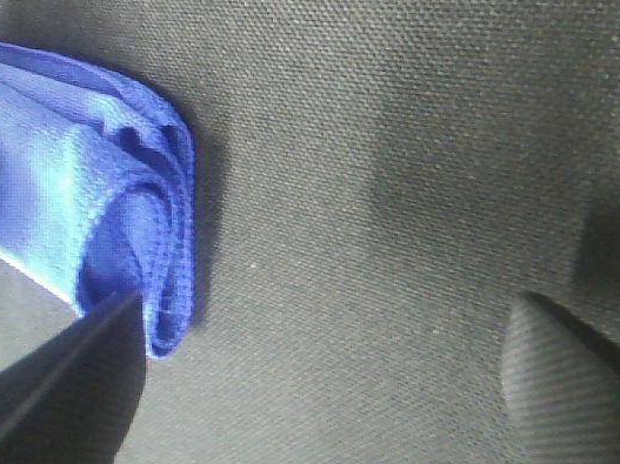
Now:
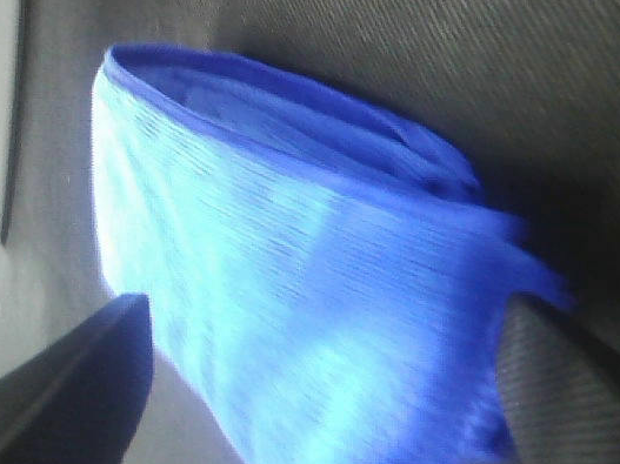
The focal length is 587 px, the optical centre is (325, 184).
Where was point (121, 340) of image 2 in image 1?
on the gripper
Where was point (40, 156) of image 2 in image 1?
out of view
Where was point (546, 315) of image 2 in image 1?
on the gripper
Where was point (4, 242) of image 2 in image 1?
out of view
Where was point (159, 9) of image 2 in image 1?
out of view
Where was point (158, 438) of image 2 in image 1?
out of view
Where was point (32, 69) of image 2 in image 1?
out of view
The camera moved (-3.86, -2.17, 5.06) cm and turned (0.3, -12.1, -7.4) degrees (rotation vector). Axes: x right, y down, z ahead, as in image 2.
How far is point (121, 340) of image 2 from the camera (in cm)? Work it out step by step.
In image 1: it moves with the camera, so can't triangulate
Estimated depth ≈ 10.3 cm
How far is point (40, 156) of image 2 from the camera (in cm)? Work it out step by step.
In image 1: out of view, so can't triangulate
Estimated depth ≈ 38.8 cm
